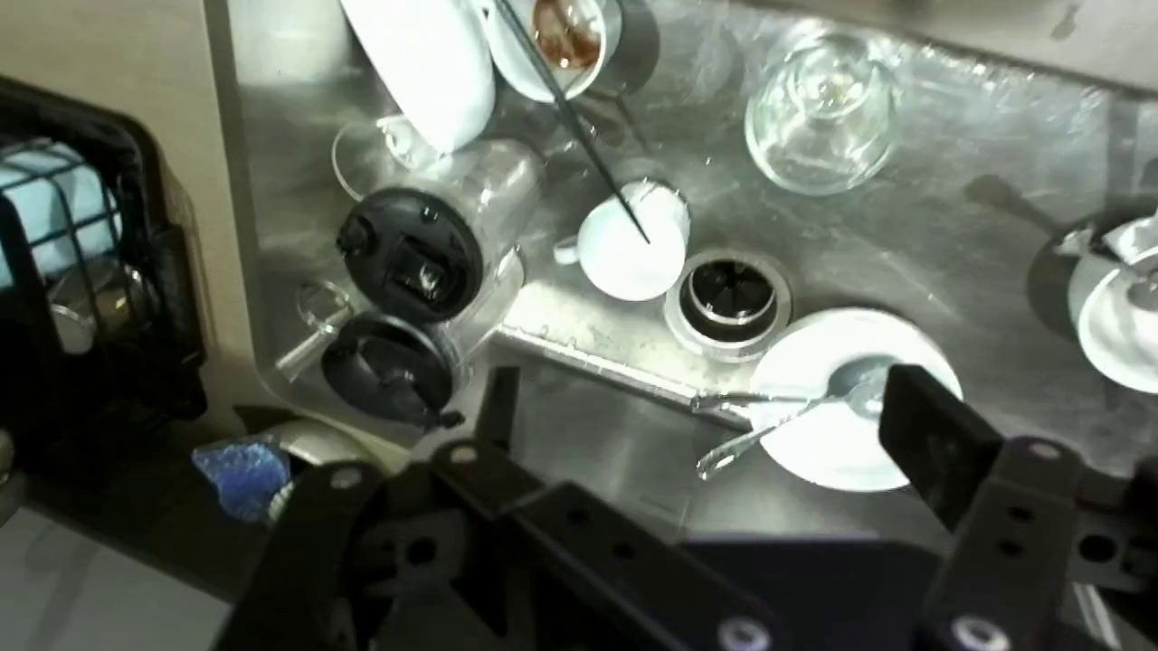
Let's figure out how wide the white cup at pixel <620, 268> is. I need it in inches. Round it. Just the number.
4

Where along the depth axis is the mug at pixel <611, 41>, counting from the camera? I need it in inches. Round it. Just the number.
20

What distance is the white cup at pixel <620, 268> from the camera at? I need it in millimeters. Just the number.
556

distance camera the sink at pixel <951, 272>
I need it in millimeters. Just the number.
545

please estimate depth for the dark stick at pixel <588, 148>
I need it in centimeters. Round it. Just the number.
56

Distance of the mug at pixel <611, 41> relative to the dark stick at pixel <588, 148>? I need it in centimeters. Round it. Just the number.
9

